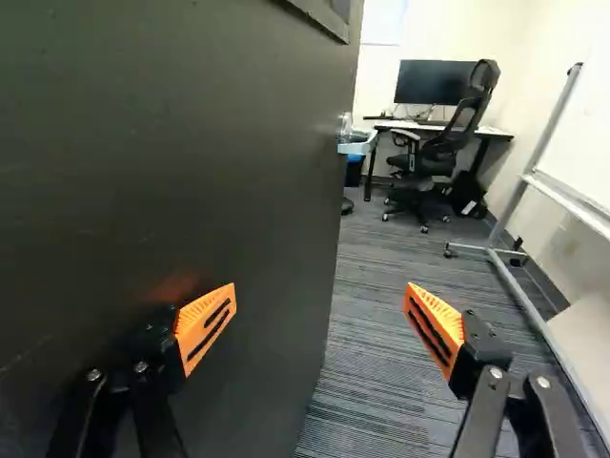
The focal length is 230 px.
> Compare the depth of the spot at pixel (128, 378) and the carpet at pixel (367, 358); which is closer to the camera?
That would be the spot at pixel (128, 378).
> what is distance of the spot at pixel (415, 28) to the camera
It's 214 cm away.
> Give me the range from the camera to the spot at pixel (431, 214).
236 cm from the camera.
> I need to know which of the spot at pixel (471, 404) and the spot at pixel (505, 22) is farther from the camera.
The spot at pixel (505, 22) is farther.
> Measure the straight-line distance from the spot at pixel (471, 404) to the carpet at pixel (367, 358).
About 114 cm.
